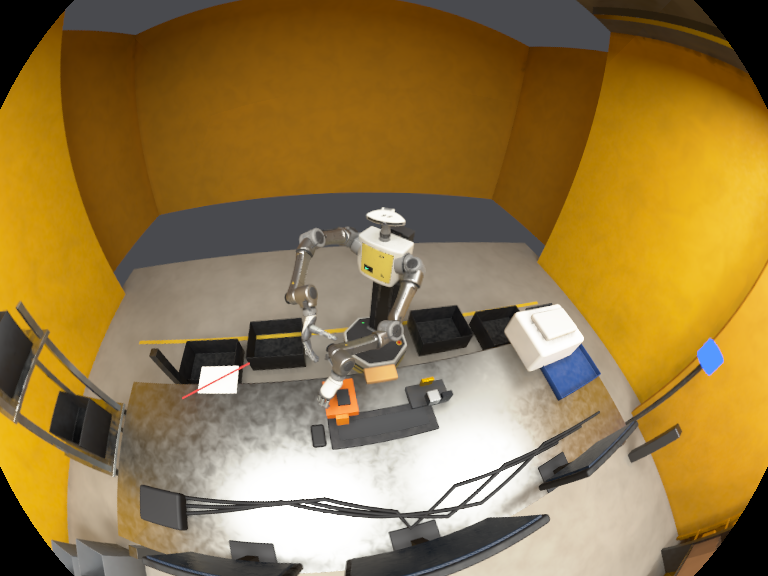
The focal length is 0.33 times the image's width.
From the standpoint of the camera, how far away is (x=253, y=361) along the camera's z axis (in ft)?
6.431

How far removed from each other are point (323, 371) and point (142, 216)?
5.174 meters

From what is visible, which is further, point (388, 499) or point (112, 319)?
point (112, 319)

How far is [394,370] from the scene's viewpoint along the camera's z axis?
1371 millimetres

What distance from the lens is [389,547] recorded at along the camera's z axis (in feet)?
2.272

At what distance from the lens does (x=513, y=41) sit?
3.192 metres

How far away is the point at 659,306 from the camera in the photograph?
179.5 cm

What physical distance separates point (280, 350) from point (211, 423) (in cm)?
127.3

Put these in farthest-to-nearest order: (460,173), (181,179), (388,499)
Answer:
(460,173) > (181,179) > (388,499)

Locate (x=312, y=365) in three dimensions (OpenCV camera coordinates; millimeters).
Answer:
(-655, 710, 2202)

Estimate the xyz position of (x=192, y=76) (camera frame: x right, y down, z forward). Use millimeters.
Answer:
(-3532, -3900, 2560)

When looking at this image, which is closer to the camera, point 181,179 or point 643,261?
point 643,261

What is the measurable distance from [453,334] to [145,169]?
21.611 feet

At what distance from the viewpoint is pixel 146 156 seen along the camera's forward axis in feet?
10.397

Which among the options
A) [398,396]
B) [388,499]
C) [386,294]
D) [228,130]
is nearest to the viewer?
[388,499]

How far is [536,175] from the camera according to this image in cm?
445.5

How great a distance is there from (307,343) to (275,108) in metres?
4.737

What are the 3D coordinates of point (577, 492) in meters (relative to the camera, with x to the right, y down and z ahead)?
(1.773, 1.873, 1.302)

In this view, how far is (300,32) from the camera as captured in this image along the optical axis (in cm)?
268.4

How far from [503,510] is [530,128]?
6.345 m

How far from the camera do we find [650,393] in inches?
70.47

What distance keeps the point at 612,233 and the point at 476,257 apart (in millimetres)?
2186

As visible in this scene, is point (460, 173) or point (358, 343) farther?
point (460, 173)
